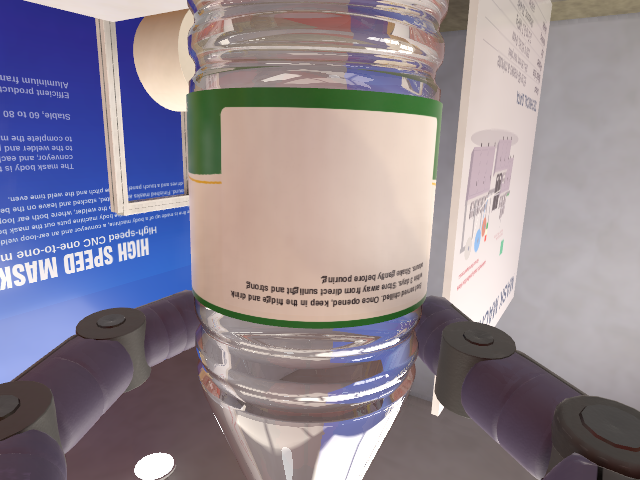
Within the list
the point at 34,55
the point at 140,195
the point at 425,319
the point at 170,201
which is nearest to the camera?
the point at 425,319

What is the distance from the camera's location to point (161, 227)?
348.8cm

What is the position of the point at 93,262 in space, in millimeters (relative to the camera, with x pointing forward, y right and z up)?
(3052, -1551, -154)

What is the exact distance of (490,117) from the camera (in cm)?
241.3

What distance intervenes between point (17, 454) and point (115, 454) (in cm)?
558.9

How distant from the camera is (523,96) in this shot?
10.378 feet

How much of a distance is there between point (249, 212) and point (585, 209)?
517.3 cm

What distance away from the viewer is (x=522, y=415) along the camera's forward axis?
8.8 cm

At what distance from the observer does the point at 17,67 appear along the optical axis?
98.50 inches

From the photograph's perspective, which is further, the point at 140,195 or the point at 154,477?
the point at 154,477

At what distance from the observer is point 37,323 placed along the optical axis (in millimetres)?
2795

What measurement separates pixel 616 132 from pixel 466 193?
3.026m

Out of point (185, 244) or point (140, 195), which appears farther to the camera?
point (185, 244)

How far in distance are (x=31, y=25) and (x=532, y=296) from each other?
4.995 metres

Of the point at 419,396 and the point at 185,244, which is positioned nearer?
the point at 185,244

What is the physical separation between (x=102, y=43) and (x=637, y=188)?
4.621m

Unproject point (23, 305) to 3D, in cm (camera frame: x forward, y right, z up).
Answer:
(271.0, -180.3, -39.8)

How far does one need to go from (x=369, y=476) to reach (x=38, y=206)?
3864mm

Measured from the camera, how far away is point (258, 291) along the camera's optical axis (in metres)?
0.096

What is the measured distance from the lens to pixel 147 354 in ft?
0.375

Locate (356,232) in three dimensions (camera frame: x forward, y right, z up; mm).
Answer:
(93, 8, 2)

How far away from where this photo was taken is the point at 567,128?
4.457 metres

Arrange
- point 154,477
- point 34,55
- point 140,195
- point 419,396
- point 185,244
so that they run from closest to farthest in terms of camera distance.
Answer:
point 34,55
point 140,195
point 185,244
point 154,477
point 419,396
